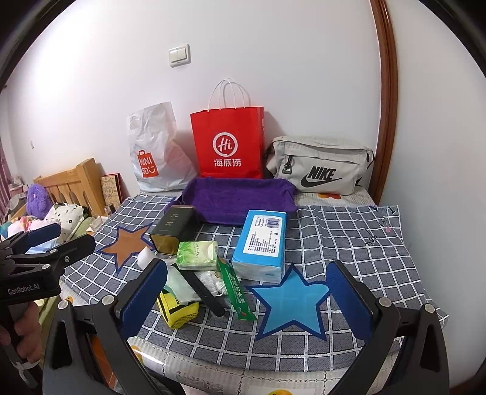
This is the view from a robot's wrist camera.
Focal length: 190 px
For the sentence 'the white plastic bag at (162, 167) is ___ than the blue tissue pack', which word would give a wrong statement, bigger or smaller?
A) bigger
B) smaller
B
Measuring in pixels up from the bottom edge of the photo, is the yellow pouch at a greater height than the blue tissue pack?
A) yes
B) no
B
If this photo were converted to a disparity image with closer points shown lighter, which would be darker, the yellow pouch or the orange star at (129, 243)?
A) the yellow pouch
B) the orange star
B
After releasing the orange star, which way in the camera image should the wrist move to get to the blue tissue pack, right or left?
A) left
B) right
B
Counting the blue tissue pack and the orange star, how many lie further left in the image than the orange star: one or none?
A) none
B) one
A
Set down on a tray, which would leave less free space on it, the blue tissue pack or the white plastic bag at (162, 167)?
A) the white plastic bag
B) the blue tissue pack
A
